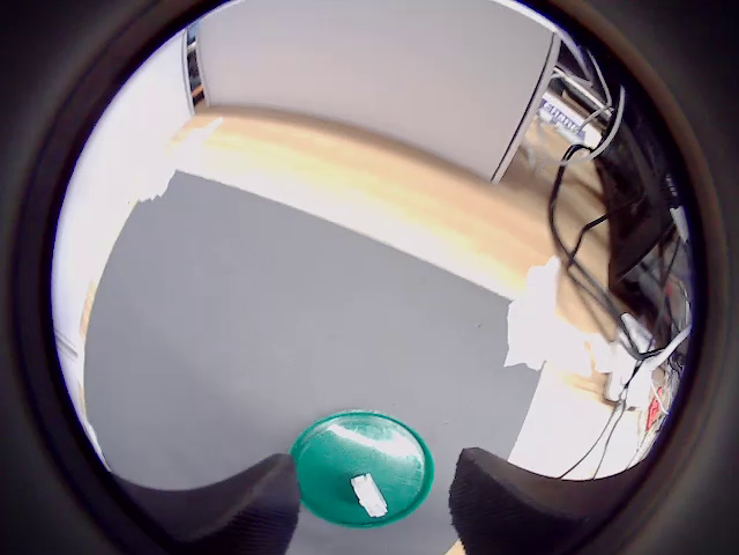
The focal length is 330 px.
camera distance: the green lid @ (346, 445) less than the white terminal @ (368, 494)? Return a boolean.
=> false
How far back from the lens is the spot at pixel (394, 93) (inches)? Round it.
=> 8 in
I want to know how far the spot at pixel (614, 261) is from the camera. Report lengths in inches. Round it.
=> 8 in
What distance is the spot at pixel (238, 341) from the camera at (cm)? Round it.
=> 19 cm
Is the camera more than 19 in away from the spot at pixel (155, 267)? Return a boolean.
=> false
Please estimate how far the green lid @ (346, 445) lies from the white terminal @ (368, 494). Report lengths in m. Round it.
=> 0.04 m
